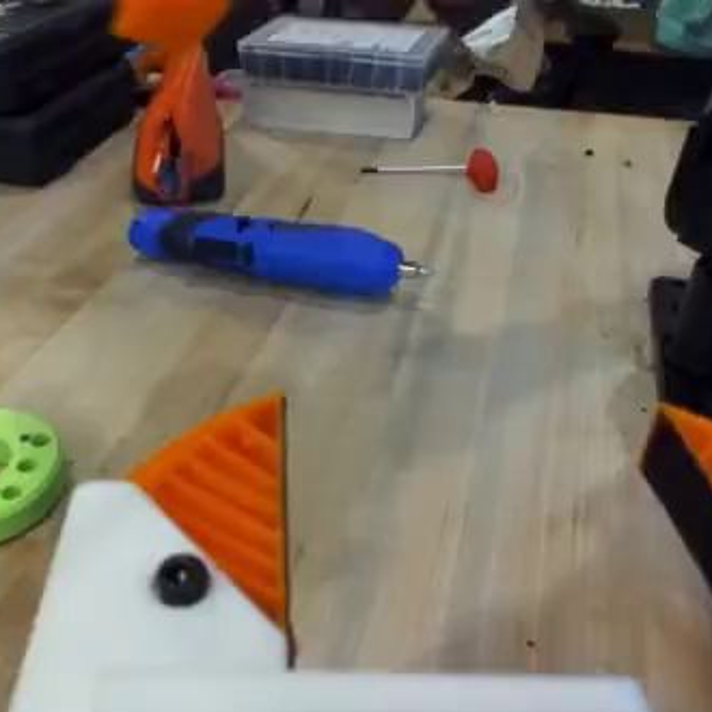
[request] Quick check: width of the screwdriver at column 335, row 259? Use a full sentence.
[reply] The estimated width of the screwdriver at column 335, row 259 is 0.042m.
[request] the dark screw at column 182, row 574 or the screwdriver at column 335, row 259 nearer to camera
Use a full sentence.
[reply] Checking the dark screw at column 182, row 574 against the screwdriver at column 335, row 259, the one with less depth is the dark screw.
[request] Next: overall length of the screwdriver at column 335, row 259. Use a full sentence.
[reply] The length of the screwdriver at column 335, row 259 is about 0.226m.
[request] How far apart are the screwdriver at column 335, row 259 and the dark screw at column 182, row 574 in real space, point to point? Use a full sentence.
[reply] The segment joining the screwdriver at column 335, row 259 and the dark screw at column 182, row 574 has a length of 0.425m.
